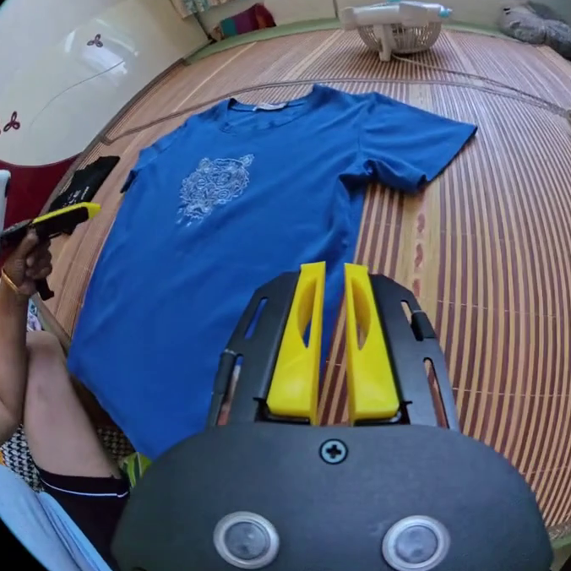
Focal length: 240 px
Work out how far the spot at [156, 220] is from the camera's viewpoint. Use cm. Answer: Approximately 52.4 centimeters
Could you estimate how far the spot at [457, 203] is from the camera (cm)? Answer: Approximately 28.5 centimeters
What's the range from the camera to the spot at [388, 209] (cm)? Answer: Approximately 32.7 centimeters
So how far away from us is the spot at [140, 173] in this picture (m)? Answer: Approximately 0.605 meters
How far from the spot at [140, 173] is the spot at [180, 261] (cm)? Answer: Approximately 39.7 centimeters
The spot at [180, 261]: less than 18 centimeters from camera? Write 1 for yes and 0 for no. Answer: 0
